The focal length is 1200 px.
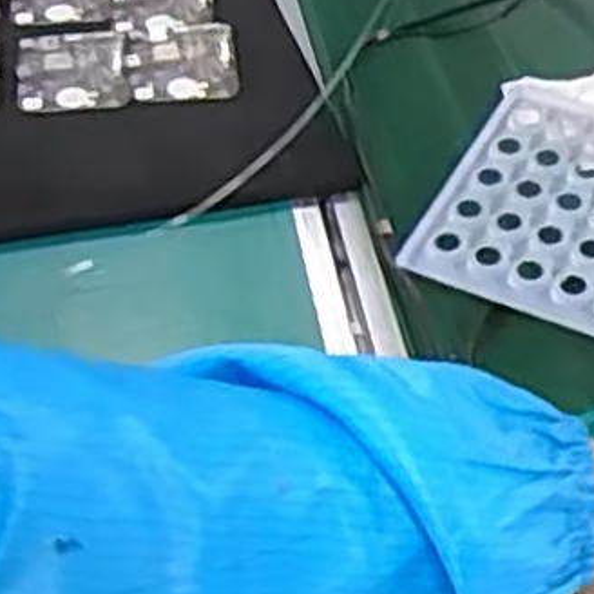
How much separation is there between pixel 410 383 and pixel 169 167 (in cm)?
29.2

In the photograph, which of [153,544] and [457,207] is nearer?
[153,544]

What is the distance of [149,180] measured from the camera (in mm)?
676

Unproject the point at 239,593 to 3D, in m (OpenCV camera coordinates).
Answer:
(-0.018, 0.094, 0.395)

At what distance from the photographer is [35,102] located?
0.739 metres

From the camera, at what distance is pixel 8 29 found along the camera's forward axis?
2.596 feet

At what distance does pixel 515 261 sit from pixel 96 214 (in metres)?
0.229

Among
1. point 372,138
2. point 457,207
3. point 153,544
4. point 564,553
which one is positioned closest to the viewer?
point 153,544

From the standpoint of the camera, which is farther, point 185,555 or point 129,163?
point 129,163

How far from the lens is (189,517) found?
383 mm

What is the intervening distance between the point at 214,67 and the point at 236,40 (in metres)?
0.032

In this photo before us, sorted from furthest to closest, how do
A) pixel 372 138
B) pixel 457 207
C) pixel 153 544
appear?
pixel 372 138
pixel 457 207
pixel 153 544

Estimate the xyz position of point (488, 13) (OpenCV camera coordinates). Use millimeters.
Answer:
(135, -200, 837)

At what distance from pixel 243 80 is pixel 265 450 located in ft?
1.348

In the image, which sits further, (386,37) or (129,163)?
(386,37)

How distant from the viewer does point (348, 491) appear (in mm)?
406

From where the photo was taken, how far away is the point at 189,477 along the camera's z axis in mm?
384

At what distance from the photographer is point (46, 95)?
741 millimetres

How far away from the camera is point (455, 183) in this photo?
67.5cm

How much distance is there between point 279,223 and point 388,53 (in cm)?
22.4

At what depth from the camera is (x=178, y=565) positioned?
383 mm

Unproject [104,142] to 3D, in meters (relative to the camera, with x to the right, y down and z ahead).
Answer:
(-0.115, -0.092, 0.715)

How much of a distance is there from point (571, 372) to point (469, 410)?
18.3 centimetres
